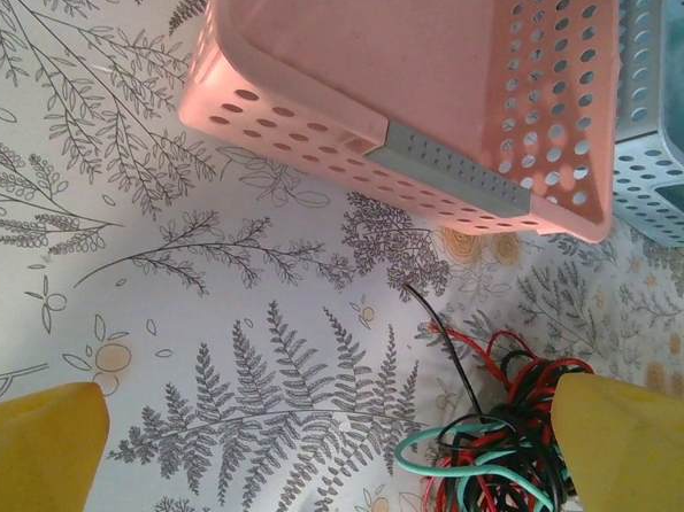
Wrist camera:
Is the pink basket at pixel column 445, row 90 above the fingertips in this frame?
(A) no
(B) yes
B
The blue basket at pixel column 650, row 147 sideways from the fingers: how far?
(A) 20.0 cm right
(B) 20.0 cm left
A
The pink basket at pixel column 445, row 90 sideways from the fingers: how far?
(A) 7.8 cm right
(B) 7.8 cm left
A
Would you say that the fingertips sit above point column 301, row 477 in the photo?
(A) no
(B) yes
B
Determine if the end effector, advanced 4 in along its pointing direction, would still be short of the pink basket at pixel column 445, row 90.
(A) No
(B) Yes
B
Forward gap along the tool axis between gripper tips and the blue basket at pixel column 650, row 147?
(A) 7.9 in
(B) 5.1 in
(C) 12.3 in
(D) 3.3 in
A
